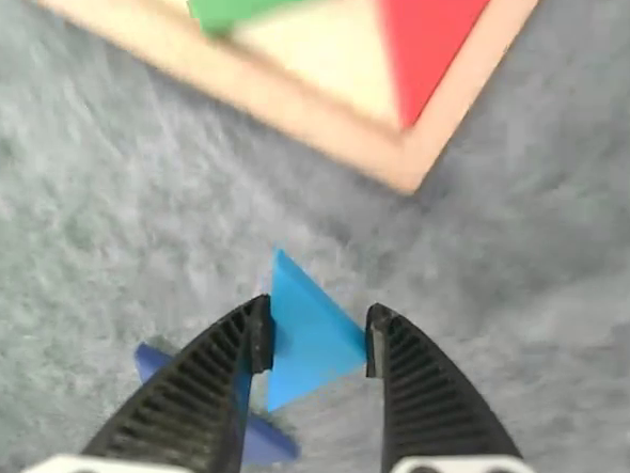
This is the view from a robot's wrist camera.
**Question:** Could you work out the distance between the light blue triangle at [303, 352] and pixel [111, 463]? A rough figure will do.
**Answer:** 0.06 metres

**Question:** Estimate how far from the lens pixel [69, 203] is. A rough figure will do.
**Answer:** 0.14 metres

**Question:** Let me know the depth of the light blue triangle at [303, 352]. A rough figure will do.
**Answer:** 0.13 metres

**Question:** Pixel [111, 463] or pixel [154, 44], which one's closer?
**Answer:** pixel [111, 463]

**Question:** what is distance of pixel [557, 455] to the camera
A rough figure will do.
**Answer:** 0.17 metres

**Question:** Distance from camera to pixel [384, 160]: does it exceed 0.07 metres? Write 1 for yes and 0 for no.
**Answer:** 1

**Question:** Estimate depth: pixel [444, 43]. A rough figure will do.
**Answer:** 0.11 metres

